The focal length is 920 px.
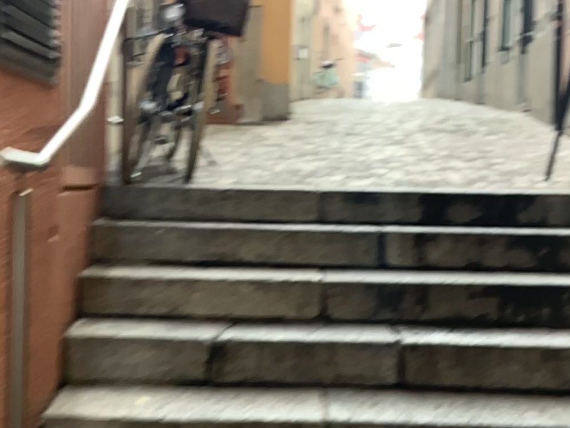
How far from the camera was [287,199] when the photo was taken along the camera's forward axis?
3.93 m

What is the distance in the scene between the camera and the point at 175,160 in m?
4.46

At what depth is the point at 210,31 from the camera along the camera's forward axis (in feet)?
15.1

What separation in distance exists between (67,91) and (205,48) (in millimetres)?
1579

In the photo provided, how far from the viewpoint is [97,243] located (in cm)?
370

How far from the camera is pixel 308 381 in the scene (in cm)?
300

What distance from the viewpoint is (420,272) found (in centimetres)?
356

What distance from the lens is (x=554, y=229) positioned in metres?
3.85

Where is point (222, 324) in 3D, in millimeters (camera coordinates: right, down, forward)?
(-221, 391, 3258)

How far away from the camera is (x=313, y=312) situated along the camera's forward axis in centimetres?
333

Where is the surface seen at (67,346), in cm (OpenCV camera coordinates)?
(-74, 45, 313)

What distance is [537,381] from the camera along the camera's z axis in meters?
3.04

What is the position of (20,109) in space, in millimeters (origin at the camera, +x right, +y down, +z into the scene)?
(-717, -284, 2476)
